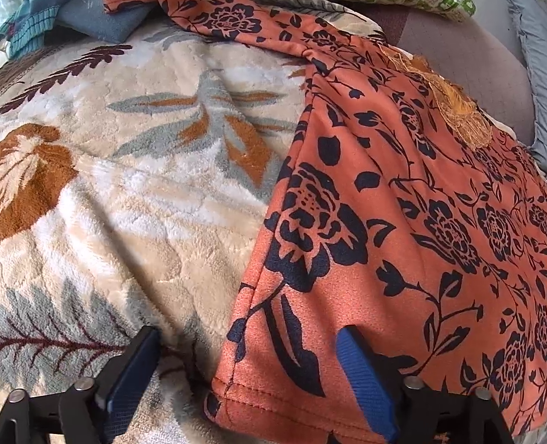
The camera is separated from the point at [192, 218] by 148 mm.
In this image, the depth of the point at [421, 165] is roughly 230 mm.
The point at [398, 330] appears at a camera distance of 131 mm.
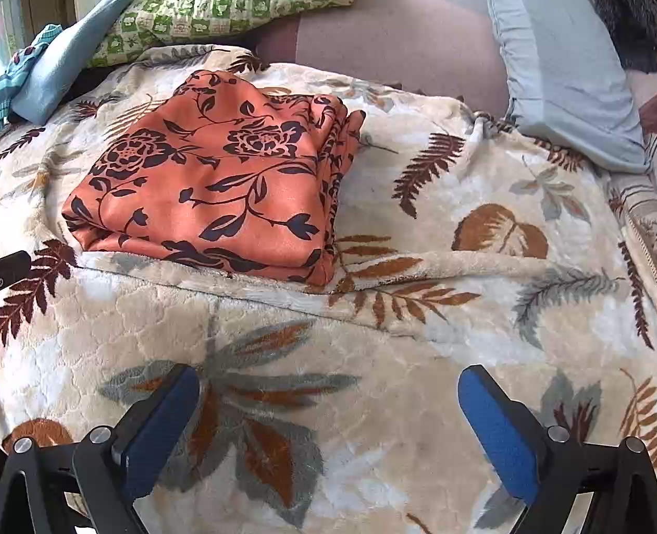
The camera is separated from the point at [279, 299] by 229 mm.
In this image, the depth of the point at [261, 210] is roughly 213 mm.
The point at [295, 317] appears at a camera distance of 227 mm.
